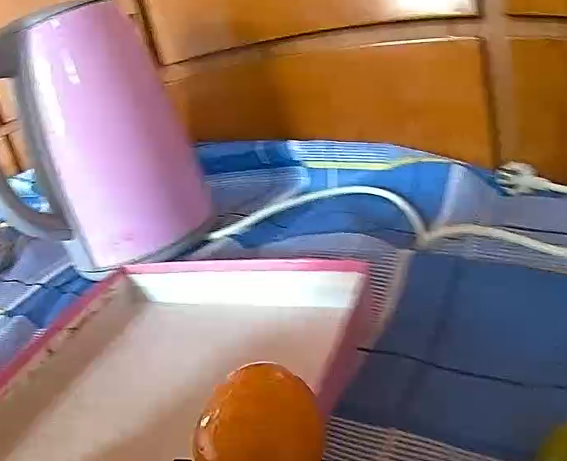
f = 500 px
Determine whether the round orange at <257, 438> is located at a distance greater than 6.4 centimeters from the camera.
yes
Which object lies further away from the lens, pixel <148, 157> or pixel <309, 262>?
pixel <148, 157>
Find the depth of pixel <282, 325>. Give it in cm. Leave out the unit.
29.3
Camera-to-pixel <506, 165> range, in cm? Leave out the unit.
44.3
What's the camera depth reading for pixel <543, 359>, in cm? Leave out the unit.
23.0
Can you tell me whether pixel <414, 192> or pixel <43, 85> is closer to the camera?
pixel <43, 85>
What's the distance between pixel <148, 157> and the round orange at <257, 438>, in cm? Leave out the unit.
33.4
